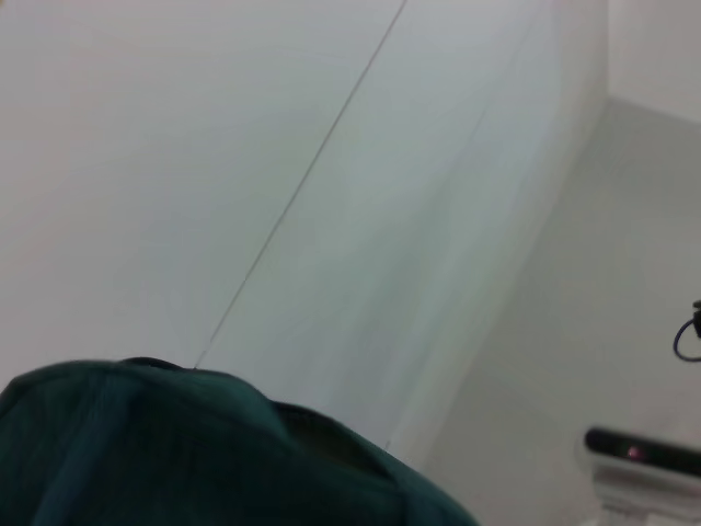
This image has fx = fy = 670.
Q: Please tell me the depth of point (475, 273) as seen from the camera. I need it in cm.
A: about 142.6 cm
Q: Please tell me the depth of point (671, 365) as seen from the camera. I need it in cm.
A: about 159.2 cm
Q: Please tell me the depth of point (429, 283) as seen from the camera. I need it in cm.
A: about 120.2 cm
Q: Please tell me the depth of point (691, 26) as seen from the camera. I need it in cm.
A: about 156.0 cm
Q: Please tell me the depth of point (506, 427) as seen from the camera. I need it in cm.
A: about 164.0 cm
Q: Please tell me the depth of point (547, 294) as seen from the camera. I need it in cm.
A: about 173.4 cm
